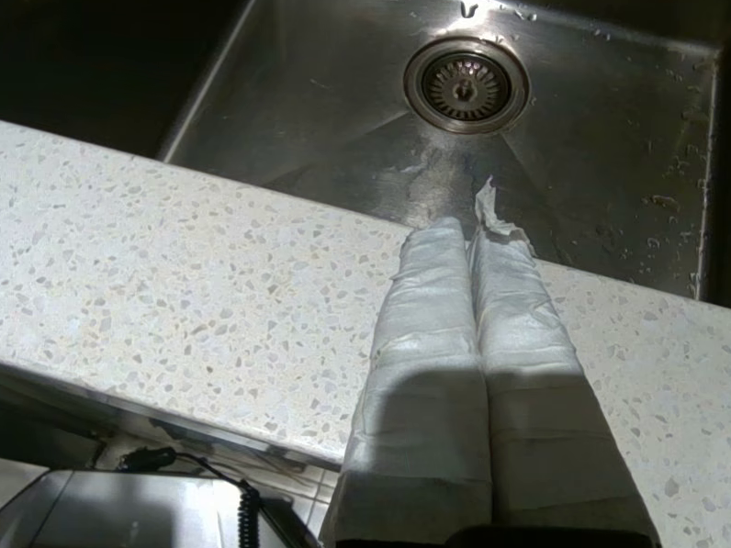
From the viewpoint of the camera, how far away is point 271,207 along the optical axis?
0.240 m

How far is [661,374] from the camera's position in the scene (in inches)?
8.19

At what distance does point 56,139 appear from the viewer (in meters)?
0.260

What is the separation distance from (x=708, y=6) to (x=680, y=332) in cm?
46.3

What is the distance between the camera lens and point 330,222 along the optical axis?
0.774 ft

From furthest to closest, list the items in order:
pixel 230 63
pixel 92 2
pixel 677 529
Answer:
pixel 230 63 > pixel 92 2 > pixel 677 529

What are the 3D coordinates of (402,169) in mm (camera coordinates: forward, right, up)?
(535, 34, 94)

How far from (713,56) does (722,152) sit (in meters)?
0.119

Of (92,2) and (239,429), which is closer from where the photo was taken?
(239,429)

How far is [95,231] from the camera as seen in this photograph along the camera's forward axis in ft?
0.786

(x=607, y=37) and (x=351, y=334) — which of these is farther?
(x=607, y=37)

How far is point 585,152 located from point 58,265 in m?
0.451

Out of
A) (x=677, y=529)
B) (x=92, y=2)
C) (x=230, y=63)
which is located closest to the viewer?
(x=677, y=529)

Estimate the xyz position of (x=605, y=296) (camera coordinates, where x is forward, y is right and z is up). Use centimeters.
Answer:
(22.2, 9.3, -0.9)

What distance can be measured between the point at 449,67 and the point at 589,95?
5.48 inches

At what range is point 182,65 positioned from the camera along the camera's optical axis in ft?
1.798

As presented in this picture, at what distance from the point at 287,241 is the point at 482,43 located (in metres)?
0.448

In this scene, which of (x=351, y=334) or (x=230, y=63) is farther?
(x=230, y=63)

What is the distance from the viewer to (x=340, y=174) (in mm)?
536

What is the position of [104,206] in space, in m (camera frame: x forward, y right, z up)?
(0.244, -0.104, 0.027)

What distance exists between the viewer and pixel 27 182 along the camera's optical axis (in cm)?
25.1

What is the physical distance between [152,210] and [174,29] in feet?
1.146

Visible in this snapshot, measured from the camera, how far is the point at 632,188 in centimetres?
51.4
